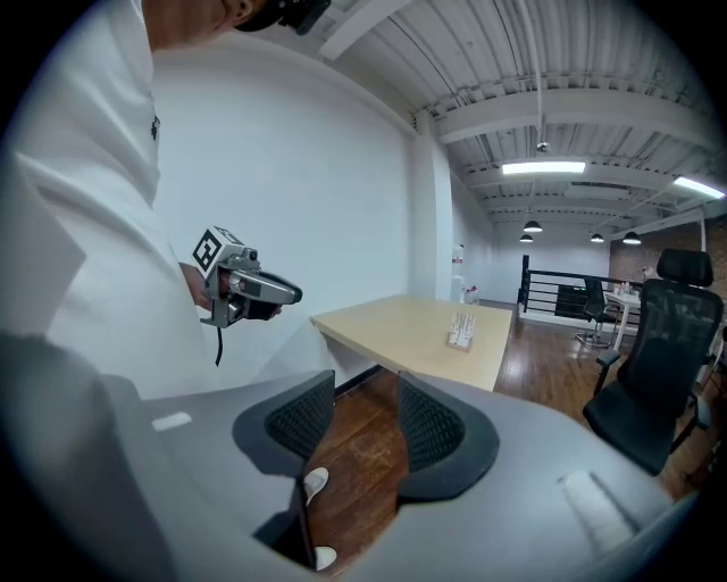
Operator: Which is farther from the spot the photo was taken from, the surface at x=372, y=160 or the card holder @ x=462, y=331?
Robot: The surface at x=372, y=160.
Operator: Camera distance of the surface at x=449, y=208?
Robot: About 1.9 metres.
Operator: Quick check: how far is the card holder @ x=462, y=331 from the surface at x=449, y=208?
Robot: About 1.8 metres.
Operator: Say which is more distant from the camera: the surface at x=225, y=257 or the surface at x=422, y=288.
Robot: The surface at x=422, y=288.
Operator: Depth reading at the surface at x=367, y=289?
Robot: About 1.4 metres.
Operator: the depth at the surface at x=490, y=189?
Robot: About 3.4 metres.
